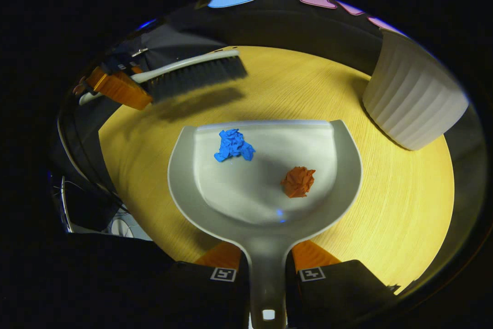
Would the orange scrap be narrow enough for fingers opened to 0.01 m?
A) Yes
B) No
B
If the white dustpan at x=231, y=200 marks the destination, how far should the orange scrap at x=299, y=180 travel left/right, up/down and forward/back as the camera sees it?
A) left 0.070 m; down 0.026 m; forward 0.007 m
B) right 0.070 m; up 0.026 m; forward 0.007 m
C) right 0.070 m; down 0.026 m; forward 0.007 m
D) left 0.070 m; up 0.026 m; forward 0.007 m
A
